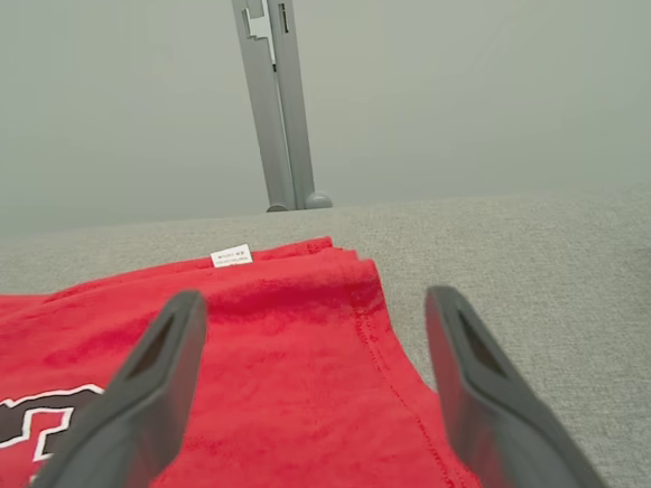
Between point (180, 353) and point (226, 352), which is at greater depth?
Point (226, 352).
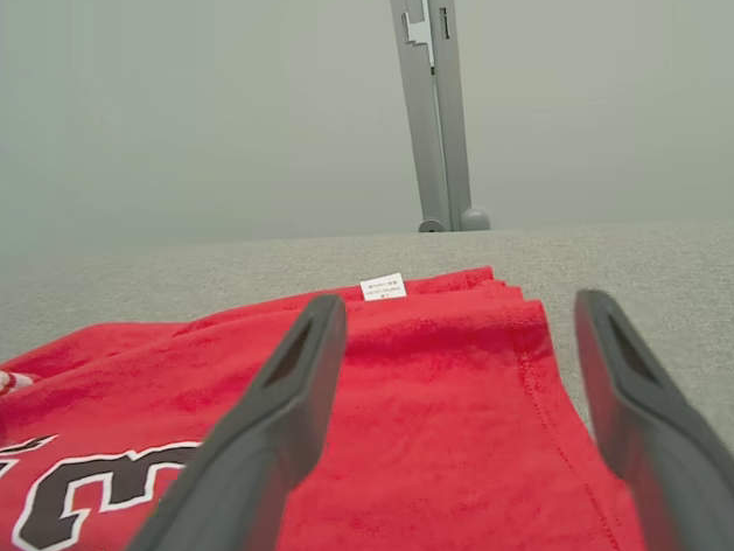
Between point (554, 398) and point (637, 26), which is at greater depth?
Point (637, 26).
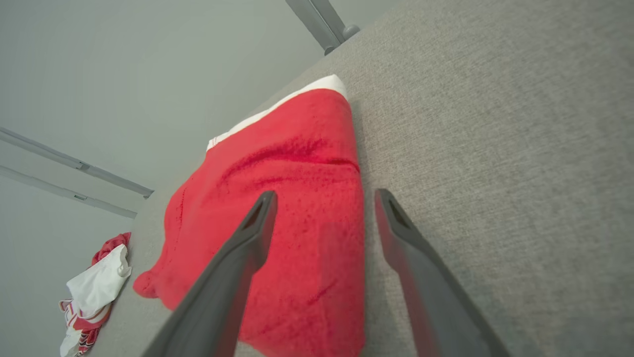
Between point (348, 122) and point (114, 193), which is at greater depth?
Point (114, 193).
